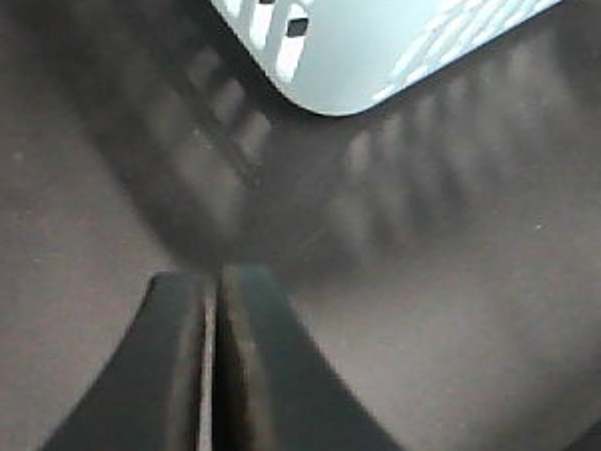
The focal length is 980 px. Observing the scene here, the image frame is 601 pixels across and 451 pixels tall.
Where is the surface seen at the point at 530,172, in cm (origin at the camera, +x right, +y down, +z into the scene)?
(8.4, -2.0, 37.8)

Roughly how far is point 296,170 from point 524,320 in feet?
0.300

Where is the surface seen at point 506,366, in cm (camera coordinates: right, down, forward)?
(6.6, 4.5, 34.3)

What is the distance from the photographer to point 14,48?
353 millimetres

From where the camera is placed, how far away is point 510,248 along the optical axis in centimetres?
36.3

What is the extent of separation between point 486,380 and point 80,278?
0.444 ft

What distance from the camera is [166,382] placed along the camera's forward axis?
9.1 cm

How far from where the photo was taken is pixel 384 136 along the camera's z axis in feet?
1.221

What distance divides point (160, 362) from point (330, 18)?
0.742 ft

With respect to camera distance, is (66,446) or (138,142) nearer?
(66,446)

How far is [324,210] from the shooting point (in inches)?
13.92

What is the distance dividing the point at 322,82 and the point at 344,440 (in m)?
0.264

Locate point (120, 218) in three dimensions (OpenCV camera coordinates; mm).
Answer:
(-61, -2, 335)

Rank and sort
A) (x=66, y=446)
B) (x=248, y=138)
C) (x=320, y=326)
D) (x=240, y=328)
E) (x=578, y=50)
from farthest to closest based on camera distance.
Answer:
(x=578, y=50) → (x=248, y=138) → (x=320, y=326) → (x=240, y=328) → (x=66, y=446)

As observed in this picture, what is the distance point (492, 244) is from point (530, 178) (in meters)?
0.033

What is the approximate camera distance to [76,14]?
36.5cm

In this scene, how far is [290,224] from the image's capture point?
0.348 meters

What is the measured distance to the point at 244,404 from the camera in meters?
0.090

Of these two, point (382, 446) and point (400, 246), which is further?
point (400, 246)

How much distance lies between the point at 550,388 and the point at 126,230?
0.147m

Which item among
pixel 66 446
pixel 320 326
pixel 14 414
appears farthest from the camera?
pixel 320 326

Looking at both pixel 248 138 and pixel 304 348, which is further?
pixel 248 138

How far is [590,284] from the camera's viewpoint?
36.3cm
